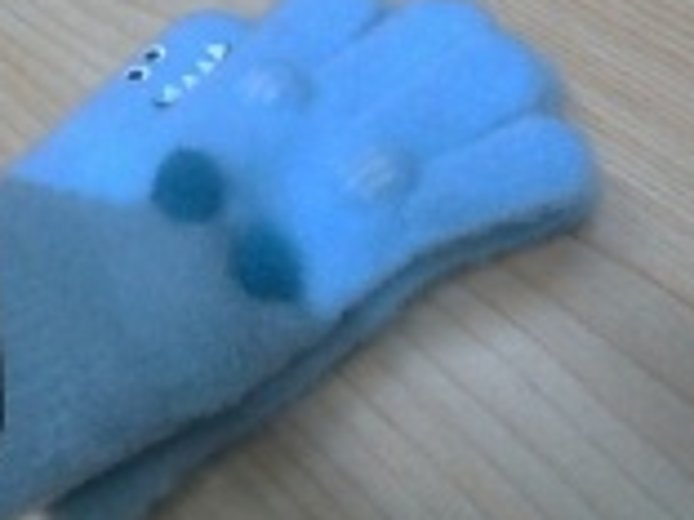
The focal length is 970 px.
Judging by eye, the blue glove at 295,193 is 17.3 cm from the camera.
The estimated distance from point 193,362 to point 91,273 is 2.4 cm.
The distance separating the blue glove at 295,193 and point 522,291 is roughly 4.5 cm.
From the lens, point 522,291 is about 17.9 cm away.
Point 91,273 has a depth from the camera of 16.4 cm.
